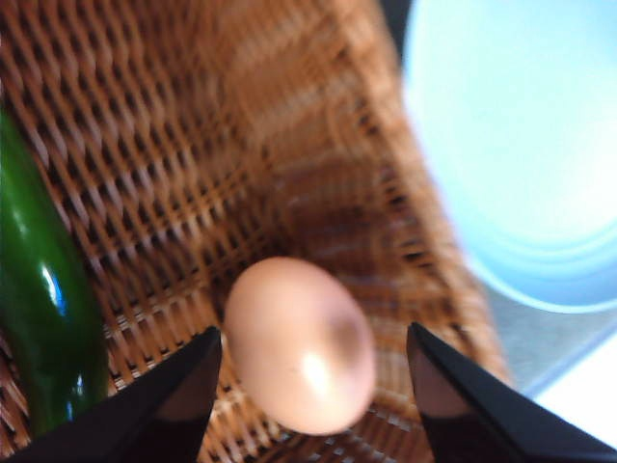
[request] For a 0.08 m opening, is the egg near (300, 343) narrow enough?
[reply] yep
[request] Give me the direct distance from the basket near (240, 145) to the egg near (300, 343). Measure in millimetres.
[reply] 73 mm
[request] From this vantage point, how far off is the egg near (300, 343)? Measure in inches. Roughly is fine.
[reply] 5 in
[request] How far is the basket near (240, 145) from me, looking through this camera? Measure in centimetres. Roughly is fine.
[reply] 16 cm
